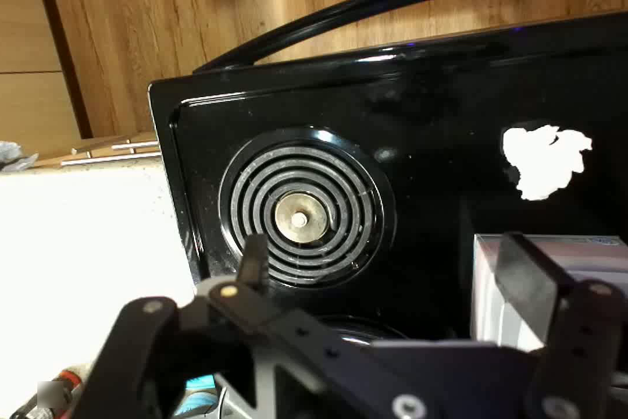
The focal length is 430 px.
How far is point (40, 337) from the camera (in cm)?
70.6
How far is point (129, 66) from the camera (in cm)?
138.1
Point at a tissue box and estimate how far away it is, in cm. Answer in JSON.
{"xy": [595, 256], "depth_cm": 34.4}
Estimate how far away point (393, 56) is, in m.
0.37
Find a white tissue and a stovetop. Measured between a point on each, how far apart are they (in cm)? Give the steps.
White tissue: at (545, 159), depth ≈ 37.3 cm
Stovetop: at (400, 109), depth ≈ 38.7 cm
Gap in the image plane ≈ 13.2 cm
Depth gap = 38.7 - 37.3 = 1.4 cm
Distance = √(gap in the image plane² + depth gap²) = √(13.2² + 1.4²) = 13.3 cm
